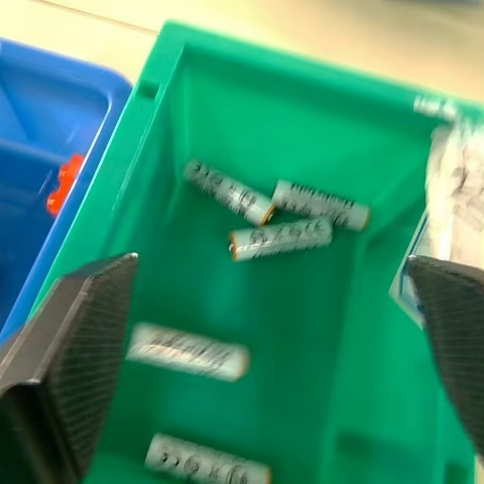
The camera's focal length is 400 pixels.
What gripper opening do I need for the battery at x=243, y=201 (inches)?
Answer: 0.5 inches.
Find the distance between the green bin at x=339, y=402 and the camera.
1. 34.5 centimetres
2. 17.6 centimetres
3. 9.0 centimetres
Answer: 2.
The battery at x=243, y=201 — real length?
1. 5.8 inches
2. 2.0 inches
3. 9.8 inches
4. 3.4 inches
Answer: 2.
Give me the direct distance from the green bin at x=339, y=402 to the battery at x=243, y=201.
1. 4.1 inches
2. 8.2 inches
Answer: 1.
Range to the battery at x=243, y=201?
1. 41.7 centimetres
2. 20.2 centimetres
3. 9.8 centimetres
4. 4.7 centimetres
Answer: 2.
